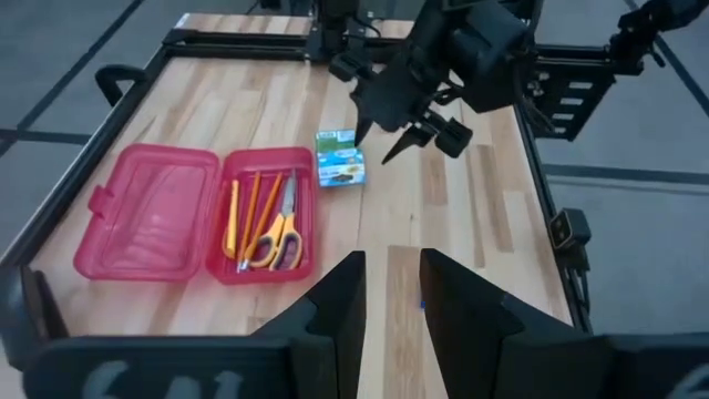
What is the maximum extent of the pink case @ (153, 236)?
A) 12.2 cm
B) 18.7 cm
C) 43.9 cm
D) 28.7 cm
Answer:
D) 28.7 cm
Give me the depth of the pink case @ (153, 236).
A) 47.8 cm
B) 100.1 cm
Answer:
A) 47.8 cm
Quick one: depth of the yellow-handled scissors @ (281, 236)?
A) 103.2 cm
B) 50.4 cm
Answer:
B) 50.4 cm
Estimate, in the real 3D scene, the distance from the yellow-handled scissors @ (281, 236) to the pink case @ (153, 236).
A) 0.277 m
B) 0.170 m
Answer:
B) 0.170 m
